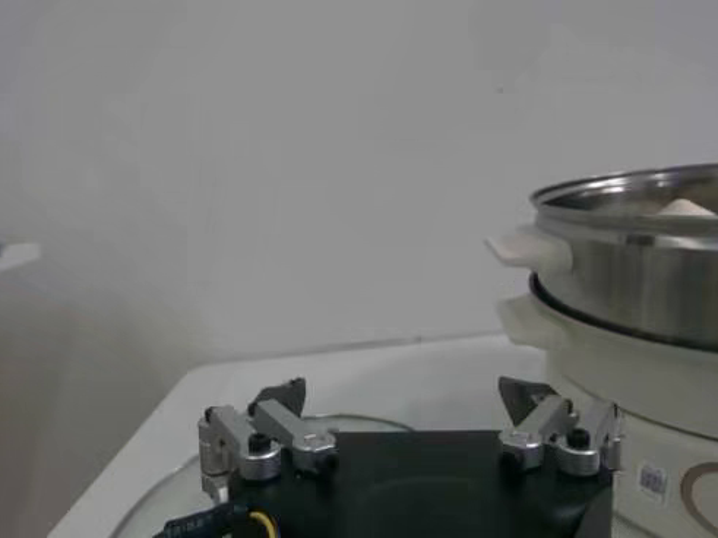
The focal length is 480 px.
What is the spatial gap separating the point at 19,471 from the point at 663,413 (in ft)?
2.897

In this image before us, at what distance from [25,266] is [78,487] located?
13.99 inches

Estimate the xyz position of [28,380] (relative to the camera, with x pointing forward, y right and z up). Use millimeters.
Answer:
(717, -484, -164)

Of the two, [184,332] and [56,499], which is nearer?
[184,332]

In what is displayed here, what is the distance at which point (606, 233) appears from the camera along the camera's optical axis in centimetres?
28.2

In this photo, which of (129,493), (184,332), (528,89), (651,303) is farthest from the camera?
(184,332)

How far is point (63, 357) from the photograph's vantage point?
27.78 inches

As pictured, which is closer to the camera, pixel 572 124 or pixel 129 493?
pixel 129 493

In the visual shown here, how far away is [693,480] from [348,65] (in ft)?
1.767

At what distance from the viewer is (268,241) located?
65.3cm

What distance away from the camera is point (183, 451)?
1.605 feet

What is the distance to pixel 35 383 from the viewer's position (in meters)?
0.718

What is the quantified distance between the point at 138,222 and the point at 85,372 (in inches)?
9.54

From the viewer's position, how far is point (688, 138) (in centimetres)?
60.0

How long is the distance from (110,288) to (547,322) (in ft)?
1.924

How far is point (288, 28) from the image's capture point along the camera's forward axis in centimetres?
58.7

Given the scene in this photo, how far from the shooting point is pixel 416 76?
0.595 metres

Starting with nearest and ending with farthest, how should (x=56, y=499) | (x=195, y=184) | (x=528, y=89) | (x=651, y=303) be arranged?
(x=651, y=303) < (x=528, y=89) < (x=195, y=184) < (x=56, y=499)

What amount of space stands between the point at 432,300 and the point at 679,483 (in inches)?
16.00

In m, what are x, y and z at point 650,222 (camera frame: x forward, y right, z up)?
(0.257, 0.161, 0.025)

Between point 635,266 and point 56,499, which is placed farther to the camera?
point 56,499

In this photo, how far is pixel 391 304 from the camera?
66.8 cm

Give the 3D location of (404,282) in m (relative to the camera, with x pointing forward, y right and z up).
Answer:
(0.660, 0.063, -0.019)
